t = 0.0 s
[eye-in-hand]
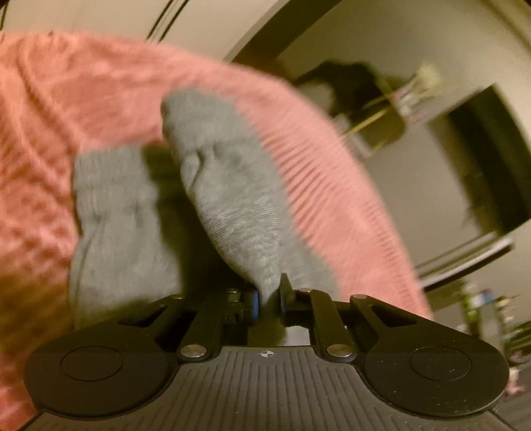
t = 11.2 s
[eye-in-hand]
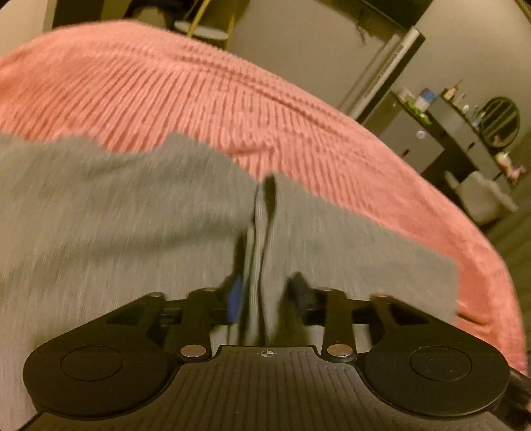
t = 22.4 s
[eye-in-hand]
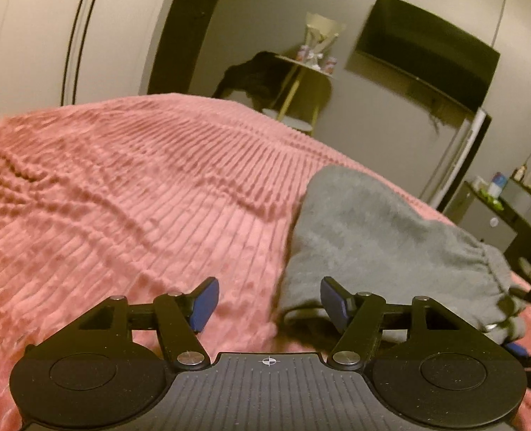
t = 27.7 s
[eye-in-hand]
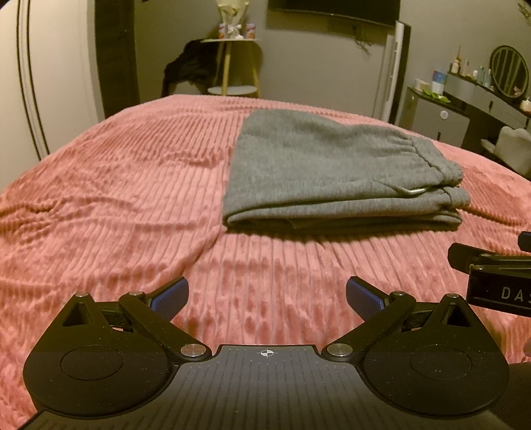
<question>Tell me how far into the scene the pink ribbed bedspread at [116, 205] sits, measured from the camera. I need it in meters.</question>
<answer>0.31</answer>
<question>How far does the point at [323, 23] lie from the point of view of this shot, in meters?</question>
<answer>1.43</answer>
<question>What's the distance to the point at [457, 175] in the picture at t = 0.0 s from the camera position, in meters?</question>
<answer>1.45</answer>
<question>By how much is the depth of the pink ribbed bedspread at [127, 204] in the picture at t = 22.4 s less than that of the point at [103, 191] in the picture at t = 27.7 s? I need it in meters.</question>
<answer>0.08</answer>
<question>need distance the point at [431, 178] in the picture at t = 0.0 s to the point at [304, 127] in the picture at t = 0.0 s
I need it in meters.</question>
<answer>1.63</answer>
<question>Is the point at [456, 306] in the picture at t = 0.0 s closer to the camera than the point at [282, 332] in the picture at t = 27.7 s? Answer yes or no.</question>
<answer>no</answer>
